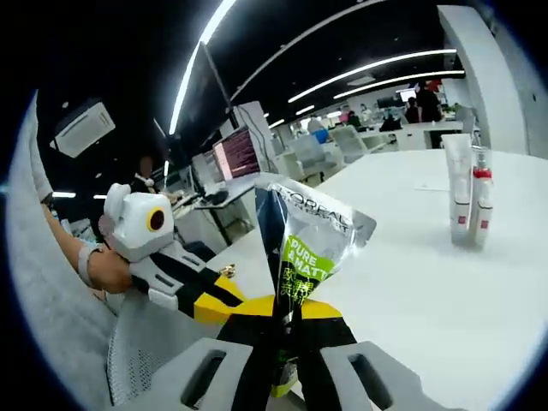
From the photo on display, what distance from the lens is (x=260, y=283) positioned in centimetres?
35.5

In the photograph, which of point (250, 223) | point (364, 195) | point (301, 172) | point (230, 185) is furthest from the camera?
point (301, 172)

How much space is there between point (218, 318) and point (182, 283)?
5.2 cm

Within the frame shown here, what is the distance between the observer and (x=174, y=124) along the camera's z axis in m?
2.993

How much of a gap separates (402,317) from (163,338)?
0.438 metres

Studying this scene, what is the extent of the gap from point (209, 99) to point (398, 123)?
248.1 centimetres

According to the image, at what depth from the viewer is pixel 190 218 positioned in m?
1.630

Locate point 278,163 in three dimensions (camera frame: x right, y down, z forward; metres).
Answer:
(-0.130, -1.055, 3.718)

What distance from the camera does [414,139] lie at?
164.4cm

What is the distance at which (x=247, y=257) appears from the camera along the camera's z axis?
47.5 centimetres

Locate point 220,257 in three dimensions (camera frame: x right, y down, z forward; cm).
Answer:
(-20.0, 13.4, 52.8)

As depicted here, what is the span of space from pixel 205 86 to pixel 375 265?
80.6 centimetres

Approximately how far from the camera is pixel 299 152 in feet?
9.326

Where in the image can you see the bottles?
[467,193]

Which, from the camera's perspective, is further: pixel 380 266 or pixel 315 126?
pixel 315 126

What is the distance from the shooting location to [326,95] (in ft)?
16.254

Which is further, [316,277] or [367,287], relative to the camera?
[367,287]

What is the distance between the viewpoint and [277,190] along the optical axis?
11.4cm
